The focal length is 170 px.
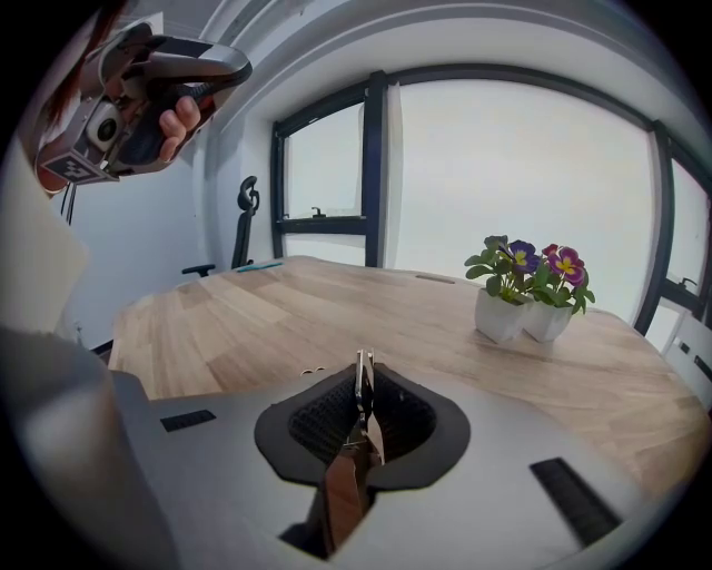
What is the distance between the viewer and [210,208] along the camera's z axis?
1427 millimetres

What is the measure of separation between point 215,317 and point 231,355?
0.13 meters

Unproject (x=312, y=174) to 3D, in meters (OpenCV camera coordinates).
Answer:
(-0.339, -0.766, 1.042)

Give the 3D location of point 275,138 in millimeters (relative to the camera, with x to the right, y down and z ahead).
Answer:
(-689, -1174, 1030)

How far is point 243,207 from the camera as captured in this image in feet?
2.90

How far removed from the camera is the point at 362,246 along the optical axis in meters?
0.98

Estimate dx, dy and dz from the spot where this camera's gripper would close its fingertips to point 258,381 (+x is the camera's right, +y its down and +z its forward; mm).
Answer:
(-101, 52, 41)

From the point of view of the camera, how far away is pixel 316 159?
0.98 meters

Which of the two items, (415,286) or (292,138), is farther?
(292,138)

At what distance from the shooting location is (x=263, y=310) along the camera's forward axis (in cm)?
29.4

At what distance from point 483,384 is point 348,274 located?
435 mm

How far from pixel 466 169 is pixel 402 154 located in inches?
13.34

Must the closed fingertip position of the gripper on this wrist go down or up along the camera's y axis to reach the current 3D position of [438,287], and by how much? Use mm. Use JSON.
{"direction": "up", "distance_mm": 40}

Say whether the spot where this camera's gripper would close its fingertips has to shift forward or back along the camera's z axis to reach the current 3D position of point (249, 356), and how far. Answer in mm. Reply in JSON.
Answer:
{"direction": "forward", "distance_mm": 73}

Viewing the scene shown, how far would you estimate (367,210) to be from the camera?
0.82 m

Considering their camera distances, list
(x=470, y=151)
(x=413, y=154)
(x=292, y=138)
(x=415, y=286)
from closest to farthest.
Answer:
(x=415, y=286)
(x=470, y=151)
(x=413, y=154)
(x=292, y=138)

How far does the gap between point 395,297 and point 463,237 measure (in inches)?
24.18

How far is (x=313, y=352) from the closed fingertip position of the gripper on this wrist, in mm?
111

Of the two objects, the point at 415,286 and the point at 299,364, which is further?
the point at 415,286

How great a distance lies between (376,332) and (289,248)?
1321 mm

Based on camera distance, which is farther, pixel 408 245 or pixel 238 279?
pixel 408 245

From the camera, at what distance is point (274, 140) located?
103.4cm

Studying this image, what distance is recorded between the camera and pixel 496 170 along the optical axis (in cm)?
54.9

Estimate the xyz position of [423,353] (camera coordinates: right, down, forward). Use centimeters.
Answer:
(8.1, 9.1, 19.8)

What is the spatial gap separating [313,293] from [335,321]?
0.13m

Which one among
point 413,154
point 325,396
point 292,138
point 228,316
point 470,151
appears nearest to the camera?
point 325,396

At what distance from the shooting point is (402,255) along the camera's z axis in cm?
92.2
